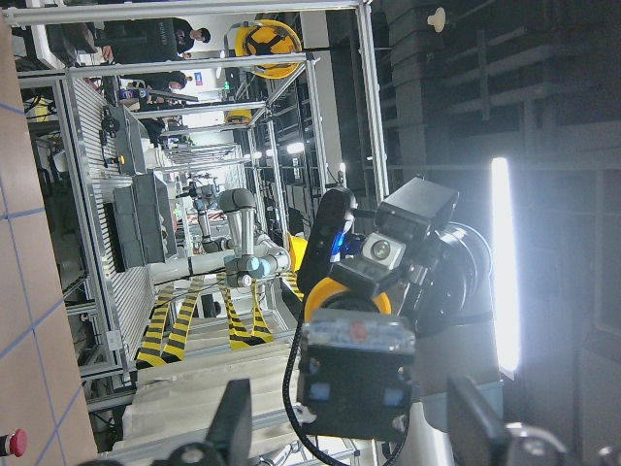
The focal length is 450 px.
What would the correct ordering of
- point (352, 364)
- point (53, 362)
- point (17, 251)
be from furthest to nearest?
point (53, 362), point (17, 251), point (352, 364)

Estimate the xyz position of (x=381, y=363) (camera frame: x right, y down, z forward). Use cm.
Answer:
(3.4, 6.4, 22.3)

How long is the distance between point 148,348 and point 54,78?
112.9 cm

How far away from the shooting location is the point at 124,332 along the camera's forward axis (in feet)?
5.990

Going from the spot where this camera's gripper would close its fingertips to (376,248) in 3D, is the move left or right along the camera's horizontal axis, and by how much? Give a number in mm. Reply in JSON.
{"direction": "right", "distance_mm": 25}

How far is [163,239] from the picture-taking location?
1947 mm

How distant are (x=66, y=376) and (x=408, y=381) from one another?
115.8cm

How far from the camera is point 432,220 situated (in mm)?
269

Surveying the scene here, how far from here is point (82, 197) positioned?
5.498ft

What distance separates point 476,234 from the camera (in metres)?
0.411

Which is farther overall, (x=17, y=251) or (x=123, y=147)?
(x=123, y=147)

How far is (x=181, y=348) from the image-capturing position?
1.950 metres

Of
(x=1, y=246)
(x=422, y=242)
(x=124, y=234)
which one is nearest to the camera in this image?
(x=422, y=242)

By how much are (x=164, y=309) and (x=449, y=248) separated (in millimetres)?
2399

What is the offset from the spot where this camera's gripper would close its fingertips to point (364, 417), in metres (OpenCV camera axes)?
(0.014, 0.036, 0.069)

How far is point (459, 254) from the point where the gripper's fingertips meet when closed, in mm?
237

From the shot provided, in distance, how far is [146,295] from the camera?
249.4cm

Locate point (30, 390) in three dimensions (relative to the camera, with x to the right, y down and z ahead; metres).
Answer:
(-0.570, 0.315, 0.905)

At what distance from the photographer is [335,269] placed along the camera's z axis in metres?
0.266

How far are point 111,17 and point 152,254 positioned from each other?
101.1cm

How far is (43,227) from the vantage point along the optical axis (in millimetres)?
1126

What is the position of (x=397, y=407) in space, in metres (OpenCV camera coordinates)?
(0.043, 0.087, 0.228)

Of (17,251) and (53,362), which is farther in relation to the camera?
(53,362)

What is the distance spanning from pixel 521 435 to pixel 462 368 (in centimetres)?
30.0

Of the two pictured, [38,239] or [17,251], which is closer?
[17,251]

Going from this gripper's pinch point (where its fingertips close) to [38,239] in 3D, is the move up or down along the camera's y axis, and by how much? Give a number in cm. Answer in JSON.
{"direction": "up", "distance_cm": 4.7}

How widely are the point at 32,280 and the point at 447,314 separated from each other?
38.34 inches
